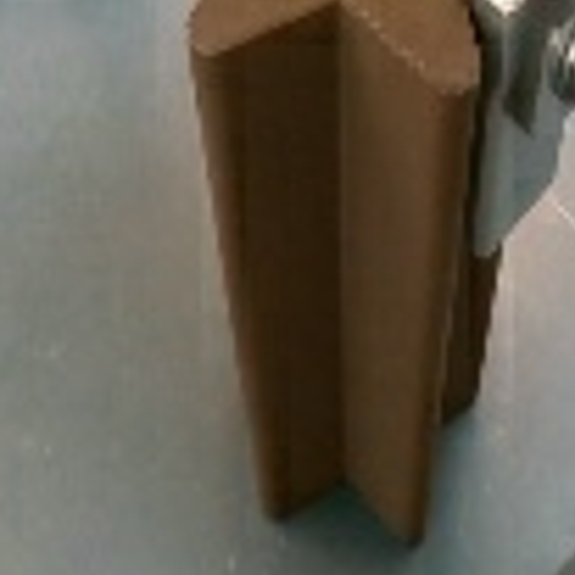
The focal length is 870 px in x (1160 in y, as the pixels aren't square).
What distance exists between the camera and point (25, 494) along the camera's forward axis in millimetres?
195

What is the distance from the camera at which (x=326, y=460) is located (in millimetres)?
176

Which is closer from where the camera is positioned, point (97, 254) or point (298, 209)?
point (298, 209)

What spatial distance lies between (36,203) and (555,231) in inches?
5.27

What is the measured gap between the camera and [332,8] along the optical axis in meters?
0.107

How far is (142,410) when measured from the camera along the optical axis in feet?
0.664

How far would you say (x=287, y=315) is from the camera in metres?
0.142

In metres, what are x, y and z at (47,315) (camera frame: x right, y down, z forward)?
(-0.057, 0.005, 0.216)

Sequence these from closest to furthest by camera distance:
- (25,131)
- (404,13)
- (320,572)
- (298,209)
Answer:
(404,13) < (298,209) < (320,572) < (25,131)

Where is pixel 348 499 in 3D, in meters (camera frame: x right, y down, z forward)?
(0.014, 0.034, 0.188)

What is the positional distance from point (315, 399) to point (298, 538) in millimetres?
35

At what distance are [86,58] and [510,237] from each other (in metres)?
0.126

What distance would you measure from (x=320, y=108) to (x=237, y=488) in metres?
0.091

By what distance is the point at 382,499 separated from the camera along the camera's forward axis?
17.4 cm

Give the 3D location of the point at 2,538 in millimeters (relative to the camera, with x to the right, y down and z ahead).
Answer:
(-60, 40, 191)

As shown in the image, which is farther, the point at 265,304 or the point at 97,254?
the point at 97,254

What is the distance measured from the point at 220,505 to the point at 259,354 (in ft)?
0.174

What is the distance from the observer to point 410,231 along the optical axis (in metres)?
0.119

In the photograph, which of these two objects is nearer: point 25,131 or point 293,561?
point 293,561

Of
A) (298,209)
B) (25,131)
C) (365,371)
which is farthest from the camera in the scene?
(25,131)

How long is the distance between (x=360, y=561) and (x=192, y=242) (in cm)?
7.6

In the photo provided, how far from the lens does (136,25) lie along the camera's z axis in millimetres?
260

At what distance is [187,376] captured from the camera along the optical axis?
205 millimetres
